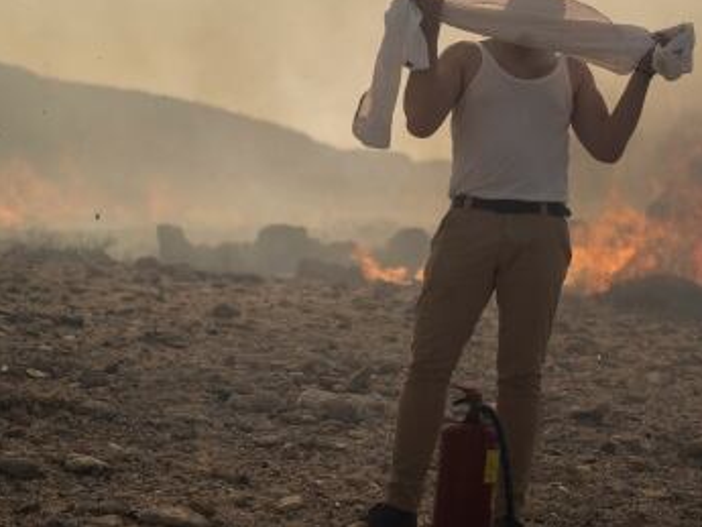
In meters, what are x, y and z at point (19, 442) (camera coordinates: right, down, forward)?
(-1.62, 0.88, 4.91)

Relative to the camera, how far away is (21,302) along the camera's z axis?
28.3ft

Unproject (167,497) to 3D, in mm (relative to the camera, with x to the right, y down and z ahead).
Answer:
(-802, 1041, 4354)

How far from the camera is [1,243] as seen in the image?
17622mm

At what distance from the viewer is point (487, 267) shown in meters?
3.70

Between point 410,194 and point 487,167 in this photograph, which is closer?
point 487,167

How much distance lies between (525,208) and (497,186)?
144 millimetres

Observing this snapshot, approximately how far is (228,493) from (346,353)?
3.73 m

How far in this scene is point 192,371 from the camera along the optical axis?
22.7 ft

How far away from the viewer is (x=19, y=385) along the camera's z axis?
233 inches

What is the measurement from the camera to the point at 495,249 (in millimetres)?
3670

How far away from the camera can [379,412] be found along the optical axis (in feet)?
21.1

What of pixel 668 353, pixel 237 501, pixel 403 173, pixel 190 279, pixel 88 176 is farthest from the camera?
pixel 403 173

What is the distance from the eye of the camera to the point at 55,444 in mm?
4970

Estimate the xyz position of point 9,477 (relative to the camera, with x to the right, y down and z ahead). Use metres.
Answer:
(-1.48, 0.94, 4.37)

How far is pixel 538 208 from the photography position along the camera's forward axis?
3686 millimetres

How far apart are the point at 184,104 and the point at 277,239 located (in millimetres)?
44201

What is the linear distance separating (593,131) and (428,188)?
48.1m

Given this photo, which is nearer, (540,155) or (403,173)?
(540,155)

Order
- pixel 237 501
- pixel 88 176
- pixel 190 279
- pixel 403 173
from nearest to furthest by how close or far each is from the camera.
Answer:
pixel 237 501 < pixel 190 279 < pixel 88 176 < pixel 403 173

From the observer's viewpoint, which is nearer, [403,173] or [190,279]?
[190,279]

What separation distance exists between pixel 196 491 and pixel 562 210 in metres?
2.14

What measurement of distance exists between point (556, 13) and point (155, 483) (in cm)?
278
